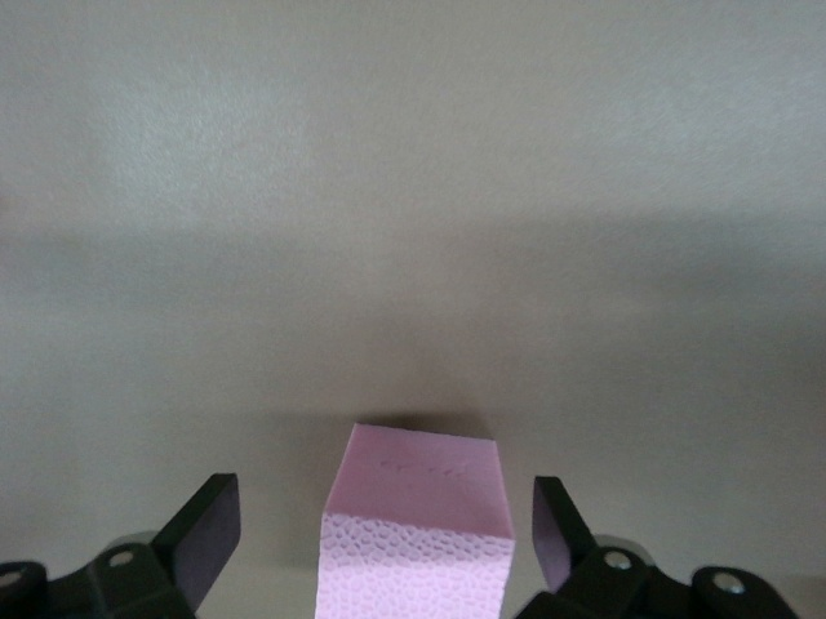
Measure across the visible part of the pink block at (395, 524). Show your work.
Real size ≈ 5.8 cm
Edge pixels: (323, 520), (512, 533)
Size in pixels = √((512 − 323)² + (533 − 520)²) = 189 px
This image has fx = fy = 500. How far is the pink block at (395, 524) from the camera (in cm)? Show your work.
Depth = focal length × real size ÷ size in pixels = 500 × 5.8 ÷ 189 = 15.3 cm
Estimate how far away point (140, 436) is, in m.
0.218
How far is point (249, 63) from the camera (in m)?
0.181
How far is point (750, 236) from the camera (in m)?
0.187
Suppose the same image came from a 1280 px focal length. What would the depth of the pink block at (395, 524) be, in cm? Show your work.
Depth = focal length × real size ÷ size in pixels = 1280 × 5.8 ÷ 189 = 39.3 cm
